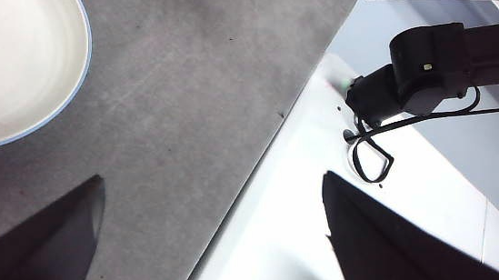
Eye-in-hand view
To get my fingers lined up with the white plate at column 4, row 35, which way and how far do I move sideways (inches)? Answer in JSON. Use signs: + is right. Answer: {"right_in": -6.7}
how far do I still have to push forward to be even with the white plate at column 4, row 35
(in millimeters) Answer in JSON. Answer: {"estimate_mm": 225}
